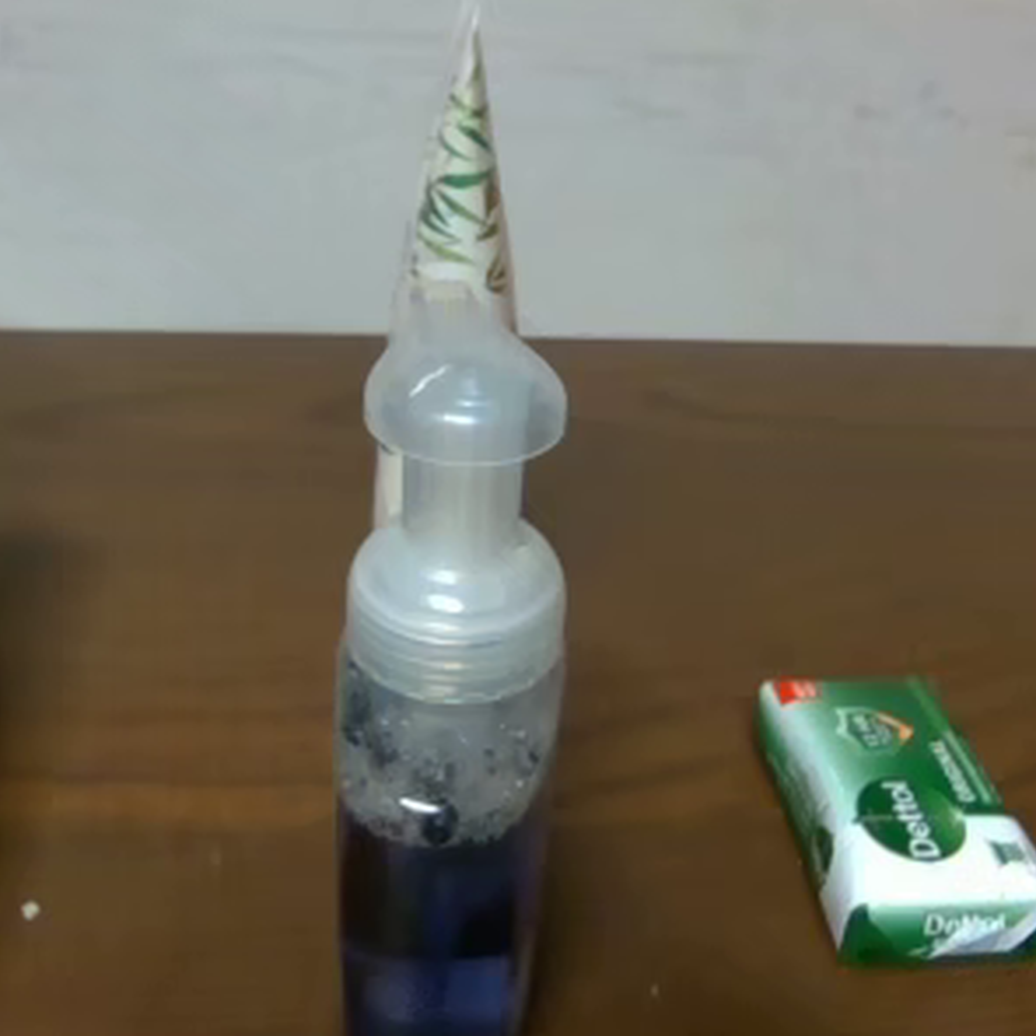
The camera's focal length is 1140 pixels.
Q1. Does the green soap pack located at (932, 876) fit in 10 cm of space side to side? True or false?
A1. true

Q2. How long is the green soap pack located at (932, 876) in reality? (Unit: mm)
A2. It's 84 mm long.

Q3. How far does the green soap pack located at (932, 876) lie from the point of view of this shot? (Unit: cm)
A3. 28.1 cm or so.

